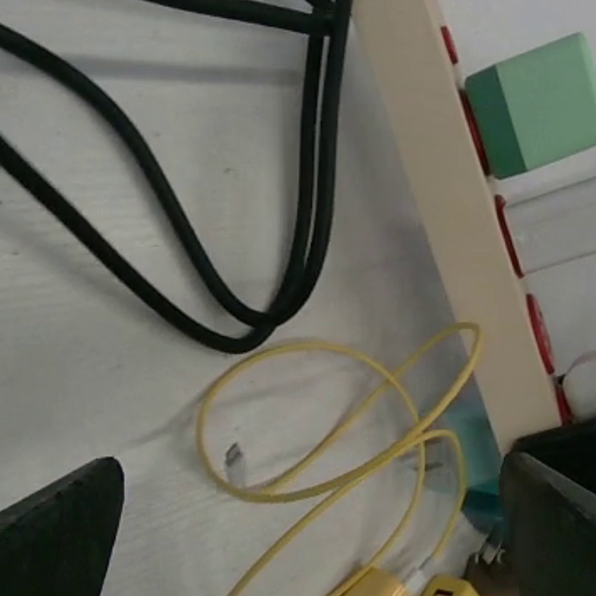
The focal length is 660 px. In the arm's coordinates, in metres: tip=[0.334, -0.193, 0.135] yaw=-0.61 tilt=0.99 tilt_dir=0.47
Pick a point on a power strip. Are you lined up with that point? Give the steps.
Power strip: pixel (398, 20)
Spot straight below the gripper: (130, 416)
Gap right in the image ≈ 0.076 m
Gap up in the image ≈ 0.147 m
Image right, in the arm's axes = (cos(yaw), sin(yaw)) = (cos(-0.61), sin(-0.61)) = (0.820, -0.573)
Image up, in the arm's axes = (-sin(yaw), cos(yaw)) = (0.573, 0.820)
Move = gap right × image right + gap up × image up = 0.076 × (0.820, -0.573) + 0.147 × (0.573, 0.820) = (0.147, 0.077) m
Target = tip + move = (0.334, -0.193) + (0.147, 0.077) = (0.481, -0.116) m
Distance to move = √(0.147² + 0.077²) = 0.166 m
Lined up (within 0.02 m)? 0.166 ≥ 0.02, so no
